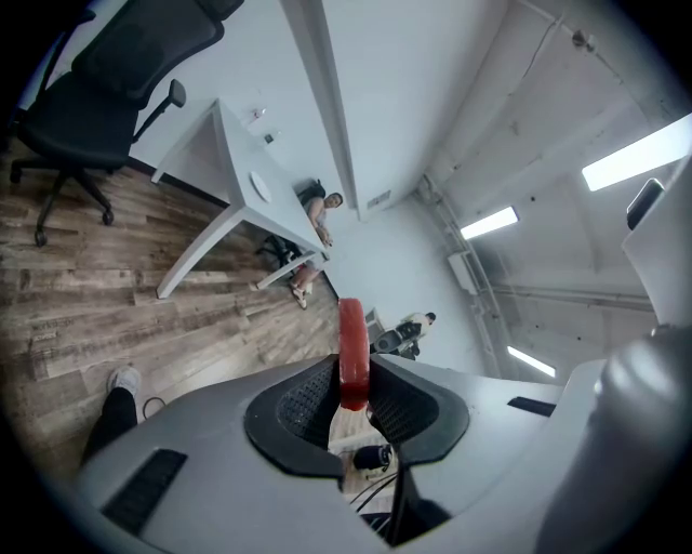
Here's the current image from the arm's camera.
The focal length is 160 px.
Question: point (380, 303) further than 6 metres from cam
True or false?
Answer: False.

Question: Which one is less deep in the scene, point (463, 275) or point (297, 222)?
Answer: point (297, 222)

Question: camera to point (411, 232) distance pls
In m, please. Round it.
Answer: Looks like 3.8 metres.

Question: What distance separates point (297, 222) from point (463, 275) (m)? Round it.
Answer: Estimated: 3.7 metres.

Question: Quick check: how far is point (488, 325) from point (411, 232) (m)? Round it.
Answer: About 2.9 metres.

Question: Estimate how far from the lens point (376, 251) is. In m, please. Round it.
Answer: 3.9 metres.

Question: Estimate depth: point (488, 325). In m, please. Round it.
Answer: Roughly 3.1 metres.

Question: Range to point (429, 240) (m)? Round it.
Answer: The depth is 3.7 metres.

